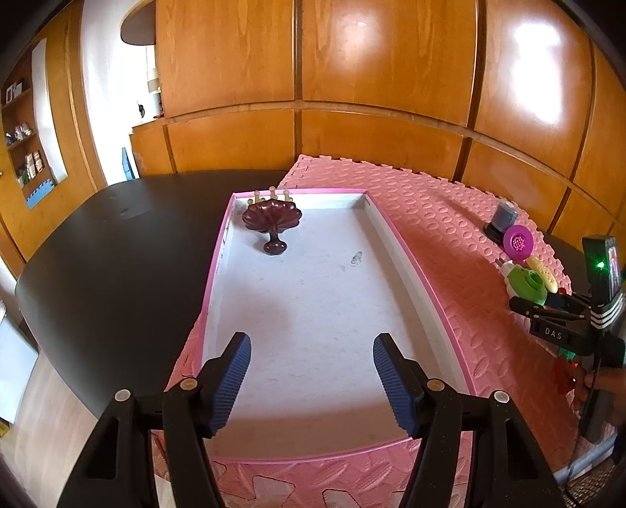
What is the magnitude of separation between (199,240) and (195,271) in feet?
0.230

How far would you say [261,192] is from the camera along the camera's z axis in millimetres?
300

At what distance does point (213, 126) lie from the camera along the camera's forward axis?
0.482 metres

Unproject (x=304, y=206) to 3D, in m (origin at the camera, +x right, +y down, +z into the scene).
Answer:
(-0.009, -0.091, 0.320)

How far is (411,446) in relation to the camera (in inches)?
5.04

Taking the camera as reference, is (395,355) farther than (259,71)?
No

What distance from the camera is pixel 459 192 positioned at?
0.424 meters

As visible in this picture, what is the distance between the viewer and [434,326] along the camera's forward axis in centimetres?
18.4

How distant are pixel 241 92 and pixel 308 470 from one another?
0.631m

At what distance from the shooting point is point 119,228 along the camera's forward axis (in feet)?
1.218

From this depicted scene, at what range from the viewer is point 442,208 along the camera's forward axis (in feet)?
1.190

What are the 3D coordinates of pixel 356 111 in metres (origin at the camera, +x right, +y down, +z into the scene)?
(0.095, -0.339, 0.416)

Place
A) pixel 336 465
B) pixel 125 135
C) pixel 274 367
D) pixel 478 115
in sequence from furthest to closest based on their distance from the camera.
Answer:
pixel 125 135 > pixel 478 115 > pixel 274 367 > pixel 336 465

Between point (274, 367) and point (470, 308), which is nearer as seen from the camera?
point (274, 367)

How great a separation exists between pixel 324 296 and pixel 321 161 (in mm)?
357

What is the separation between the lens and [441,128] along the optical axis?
394 millimetres

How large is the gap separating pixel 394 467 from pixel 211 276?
20.9cm

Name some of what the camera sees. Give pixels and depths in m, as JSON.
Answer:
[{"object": "tray", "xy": [339, 312], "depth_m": 0.208}]
